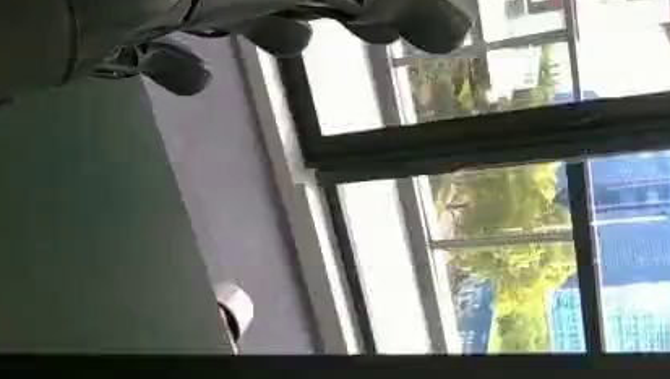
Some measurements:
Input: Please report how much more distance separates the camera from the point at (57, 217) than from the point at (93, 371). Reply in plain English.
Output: 24.7 centimetres, approximately.
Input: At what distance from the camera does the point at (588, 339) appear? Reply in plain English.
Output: It's 248.7 centimetres away.
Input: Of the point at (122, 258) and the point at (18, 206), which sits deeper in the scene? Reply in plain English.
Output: The point at (122, 258), I'd say.
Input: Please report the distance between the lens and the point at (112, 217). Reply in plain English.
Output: 66.6 centimetres from the camera.
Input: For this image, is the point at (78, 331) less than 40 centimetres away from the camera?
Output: No
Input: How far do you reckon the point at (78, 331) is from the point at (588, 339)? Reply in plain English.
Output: About 223.5 centimetres apart.
